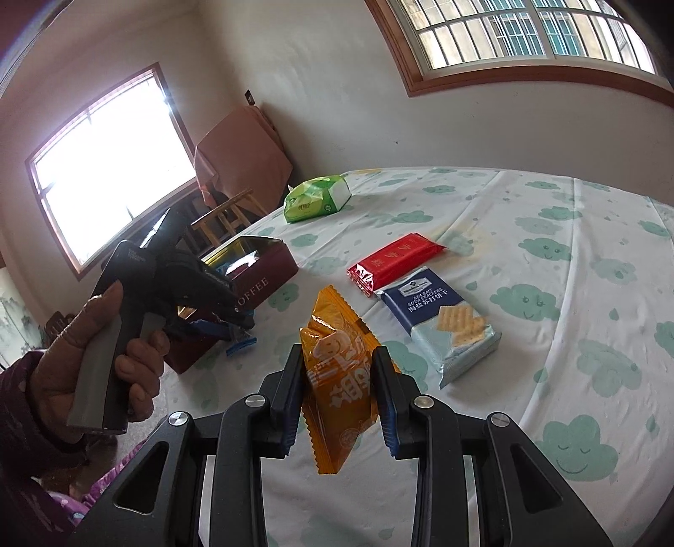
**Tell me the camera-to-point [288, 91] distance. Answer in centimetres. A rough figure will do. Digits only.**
167

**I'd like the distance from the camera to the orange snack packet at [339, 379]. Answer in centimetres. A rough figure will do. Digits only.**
9

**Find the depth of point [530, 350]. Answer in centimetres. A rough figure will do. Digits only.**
15

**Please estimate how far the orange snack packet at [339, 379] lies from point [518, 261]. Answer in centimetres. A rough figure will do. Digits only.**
24

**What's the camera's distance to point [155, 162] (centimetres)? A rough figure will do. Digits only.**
220

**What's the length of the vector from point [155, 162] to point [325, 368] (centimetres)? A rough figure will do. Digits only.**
332

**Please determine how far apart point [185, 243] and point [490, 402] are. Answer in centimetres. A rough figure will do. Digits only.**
293

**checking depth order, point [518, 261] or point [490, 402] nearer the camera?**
point [490, 402]

